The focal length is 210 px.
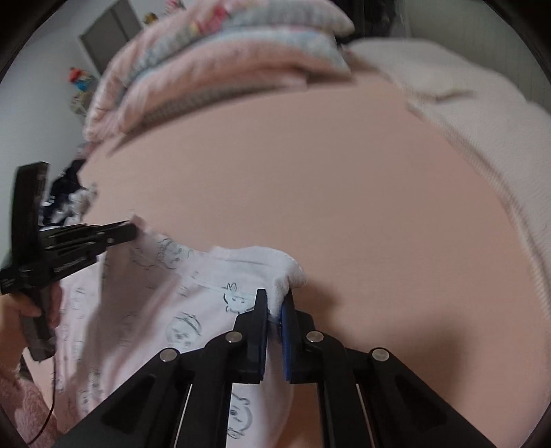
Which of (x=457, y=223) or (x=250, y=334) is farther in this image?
(x=457, y=223)

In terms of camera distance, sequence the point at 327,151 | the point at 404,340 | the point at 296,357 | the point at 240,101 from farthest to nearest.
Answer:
the point at 240,101 → the point at 327,151 → the point at 404,340 → the point at 296,357

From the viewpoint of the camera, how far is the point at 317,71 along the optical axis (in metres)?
0.360

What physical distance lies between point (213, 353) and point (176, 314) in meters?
0.103

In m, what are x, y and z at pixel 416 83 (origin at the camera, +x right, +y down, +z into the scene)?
(0.304, -0.331, 0.283)

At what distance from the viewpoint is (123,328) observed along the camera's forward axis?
0.508 feet

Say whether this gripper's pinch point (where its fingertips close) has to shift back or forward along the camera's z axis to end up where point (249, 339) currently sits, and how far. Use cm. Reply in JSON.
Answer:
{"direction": "back", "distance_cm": 5.3}

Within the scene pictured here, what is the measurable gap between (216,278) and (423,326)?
5.96 inches

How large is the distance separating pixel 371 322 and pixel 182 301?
0.459 feet

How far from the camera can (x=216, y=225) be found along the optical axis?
208 millimetres

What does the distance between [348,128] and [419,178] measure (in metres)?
0.120

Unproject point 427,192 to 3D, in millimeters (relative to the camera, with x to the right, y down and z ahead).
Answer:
(144, -44, 159)

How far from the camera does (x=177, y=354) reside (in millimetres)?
63

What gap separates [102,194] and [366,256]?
21.95 inches

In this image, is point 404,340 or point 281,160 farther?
point 281,160

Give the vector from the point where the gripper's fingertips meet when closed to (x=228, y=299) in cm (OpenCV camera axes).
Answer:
(-3.2, 0.4, 1.0)

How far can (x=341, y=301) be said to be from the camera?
137 mm

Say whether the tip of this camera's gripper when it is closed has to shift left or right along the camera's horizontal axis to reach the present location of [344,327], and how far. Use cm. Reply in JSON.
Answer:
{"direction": "right", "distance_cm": 4.5}

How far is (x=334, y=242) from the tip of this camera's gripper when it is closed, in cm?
6.6

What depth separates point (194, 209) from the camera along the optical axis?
0.759 ft

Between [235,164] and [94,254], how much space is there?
19.5cm

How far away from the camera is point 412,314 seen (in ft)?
0.380

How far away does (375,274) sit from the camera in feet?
0.456

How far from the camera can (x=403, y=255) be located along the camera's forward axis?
0.139m

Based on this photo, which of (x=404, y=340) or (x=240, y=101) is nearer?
(x=404, y=340)

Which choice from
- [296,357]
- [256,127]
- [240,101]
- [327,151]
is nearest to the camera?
[296,357]

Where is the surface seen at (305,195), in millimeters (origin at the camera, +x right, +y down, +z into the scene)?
(29, -41, 196)
